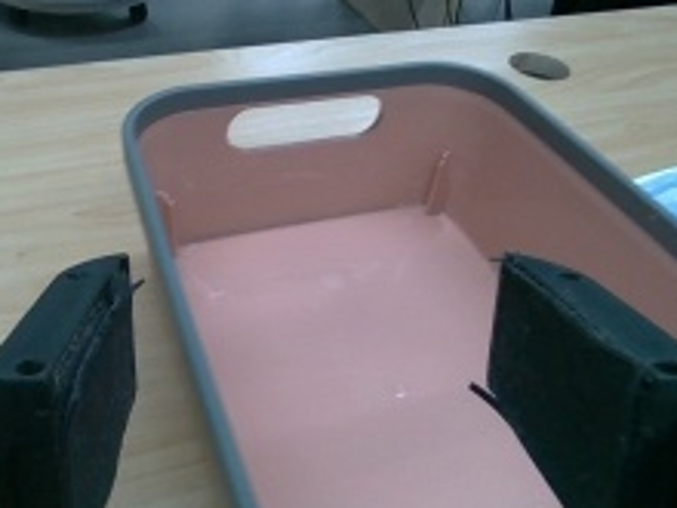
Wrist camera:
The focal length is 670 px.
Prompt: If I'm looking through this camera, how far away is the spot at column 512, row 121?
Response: 34.3 cm.

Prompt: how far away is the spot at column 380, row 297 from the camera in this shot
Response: 34.6 cm.

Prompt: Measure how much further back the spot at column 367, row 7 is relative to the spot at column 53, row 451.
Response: 196.2 cm.

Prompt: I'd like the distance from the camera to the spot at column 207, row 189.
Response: 33.9 cm.

